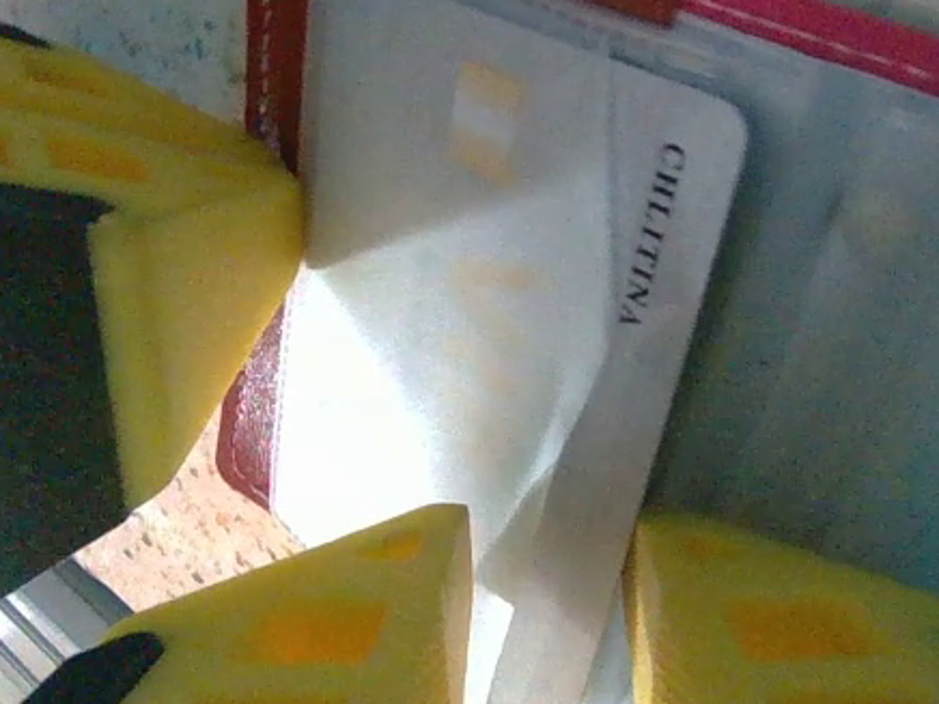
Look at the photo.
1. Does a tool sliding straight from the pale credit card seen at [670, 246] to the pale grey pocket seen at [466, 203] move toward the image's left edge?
Yes
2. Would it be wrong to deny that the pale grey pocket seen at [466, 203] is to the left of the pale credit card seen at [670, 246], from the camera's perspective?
Yes
